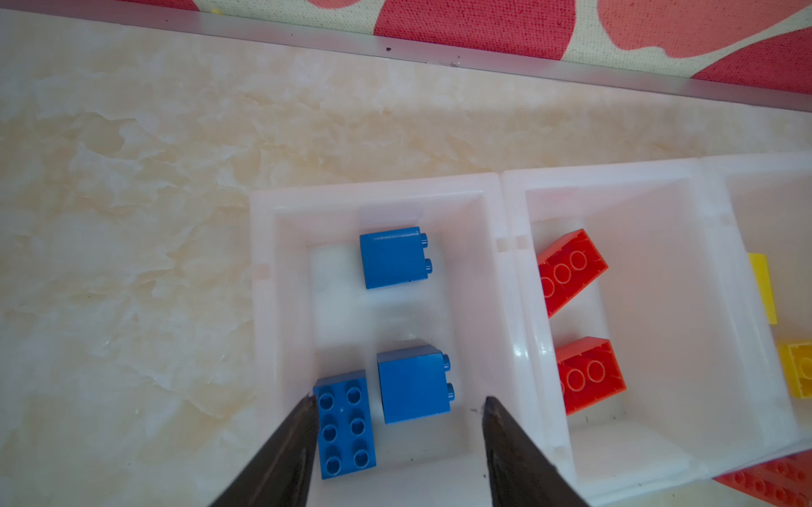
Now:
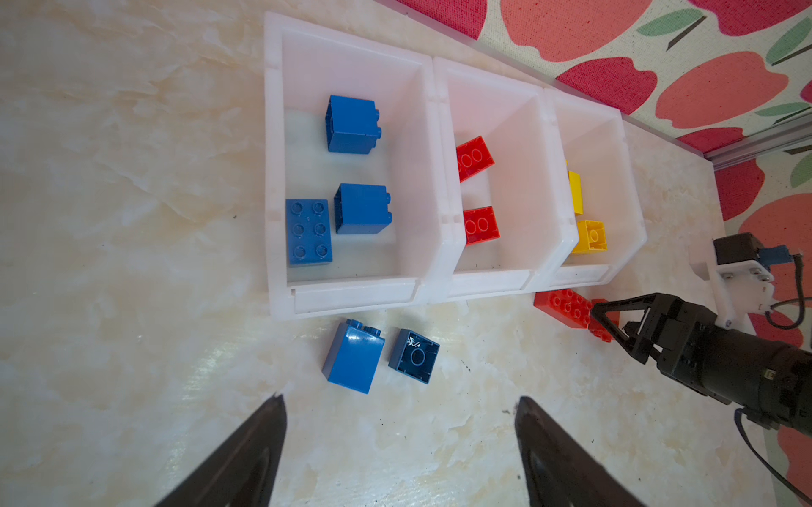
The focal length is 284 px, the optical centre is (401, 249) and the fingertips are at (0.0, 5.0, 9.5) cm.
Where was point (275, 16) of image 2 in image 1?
[264, 197]
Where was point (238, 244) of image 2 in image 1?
[265, 440]
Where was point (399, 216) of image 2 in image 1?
[463, 372]
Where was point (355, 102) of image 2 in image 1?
[393, 238]
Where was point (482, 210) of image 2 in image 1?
[593, 349]
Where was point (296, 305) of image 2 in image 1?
out of view
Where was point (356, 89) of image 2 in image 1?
[392, 219]
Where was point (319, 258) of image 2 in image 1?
[359, 468]
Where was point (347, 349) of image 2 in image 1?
out of view
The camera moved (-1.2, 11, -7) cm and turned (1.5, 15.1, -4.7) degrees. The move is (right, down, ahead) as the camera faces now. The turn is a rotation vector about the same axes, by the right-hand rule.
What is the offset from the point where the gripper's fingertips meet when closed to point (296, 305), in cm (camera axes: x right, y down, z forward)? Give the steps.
In image 1: out of view, so can't triangulate
Estimated depth ≈ 19.1 cm
Right of the camera ≈ -7.0 cm
Down from the camera ≈ 3.5 cm
From the fingertips = (right, down, depth) - fingertips = (-7.0, 3.5, 19.1) - (0.0, 5.0, 9.5) = (-7.0, -1.5, 9.6) cm
Would closing now pinch that exact spot? no
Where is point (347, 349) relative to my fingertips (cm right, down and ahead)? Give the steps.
In image 1: out of view, so can't triangulate
Estimated depth ≈ 20.4 cm
Right of the camera ≈ -3.8 cm
Down from the camera ≈ 6.7 cm
From the fingertips = (right, down, depth) - fingertips = (-3.8, 6.7, 20.4) - (0.0, 5.0, 9.5) = (-3.8, 1.7, 10.9) cm
Would closing now pinch that exact spot? no
